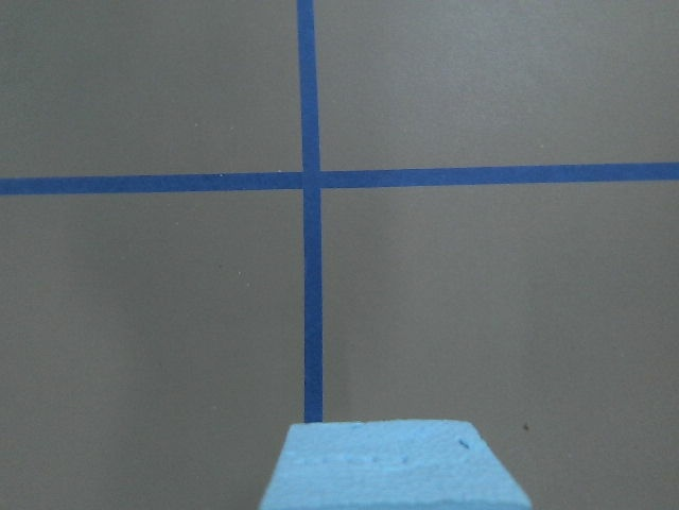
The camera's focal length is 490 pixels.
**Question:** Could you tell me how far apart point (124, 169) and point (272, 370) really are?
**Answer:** They're about 14.3 centimeters apart.

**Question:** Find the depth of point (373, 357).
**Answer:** Point (373, 357) sits about 26.7 centimeters away.

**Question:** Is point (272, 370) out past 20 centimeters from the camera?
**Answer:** yes

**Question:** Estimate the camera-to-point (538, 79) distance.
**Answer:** It's 28.2 centimeters away.

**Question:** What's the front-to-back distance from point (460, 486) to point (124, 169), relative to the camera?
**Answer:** Looks like 18.6 centimeters.

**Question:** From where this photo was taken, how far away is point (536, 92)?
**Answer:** I'd say 28.1 centimeters.

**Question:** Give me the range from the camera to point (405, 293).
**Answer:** It's about 27.0 centimeters away.

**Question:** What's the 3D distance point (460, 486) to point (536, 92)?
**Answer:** ~24.8 centimeters

